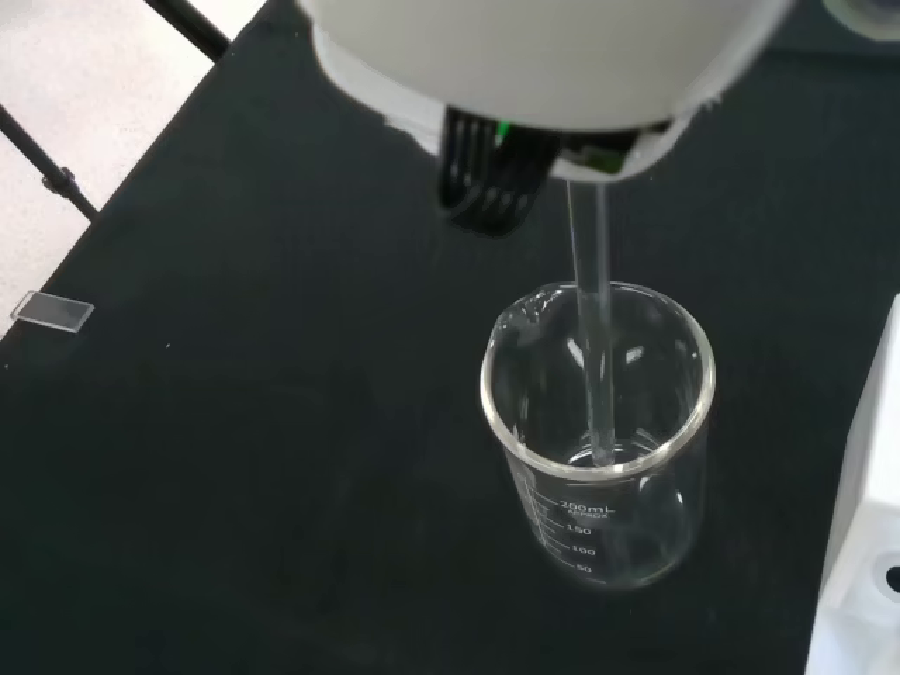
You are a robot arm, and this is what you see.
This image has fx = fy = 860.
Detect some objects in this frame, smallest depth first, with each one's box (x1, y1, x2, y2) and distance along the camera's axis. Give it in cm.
1. clear glass beaker: [481, 283, 716, 591]; 26.5 cm
2. white plastic box: [806, 297, 900, 675]; 28.4 cm

